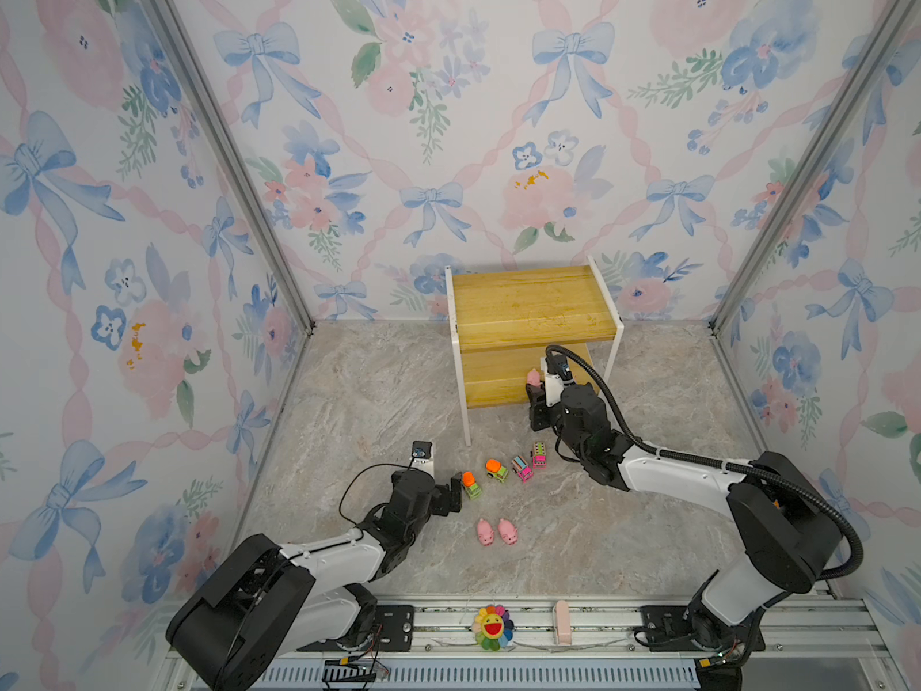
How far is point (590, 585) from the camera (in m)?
0.807
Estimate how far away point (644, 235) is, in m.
1.047
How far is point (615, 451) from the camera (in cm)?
66.3
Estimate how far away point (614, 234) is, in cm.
104.3
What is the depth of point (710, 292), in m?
1.186
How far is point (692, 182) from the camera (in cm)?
94.5
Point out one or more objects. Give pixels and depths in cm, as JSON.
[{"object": "aluminium base rail", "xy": [655, 637], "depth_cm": 74.1}, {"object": "pink rectangular block", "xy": [562, 608], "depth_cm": 75.0}, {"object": "pink toy truck green top", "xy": [539, 461], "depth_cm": 93.8}, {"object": "rainbow smiling flower toy", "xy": [493, 626], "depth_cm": 75.2}, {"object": "pink toy truck blue top", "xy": [520, 466], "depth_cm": 92.2}]
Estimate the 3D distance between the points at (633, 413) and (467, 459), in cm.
41.4
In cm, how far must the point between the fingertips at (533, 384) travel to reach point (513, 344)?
16.9
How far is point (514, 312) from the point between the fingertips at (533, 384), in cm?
17.2
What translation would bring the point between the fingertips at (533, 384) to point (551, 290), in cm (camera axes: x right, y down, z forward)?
2.8, -18.2, -6.0
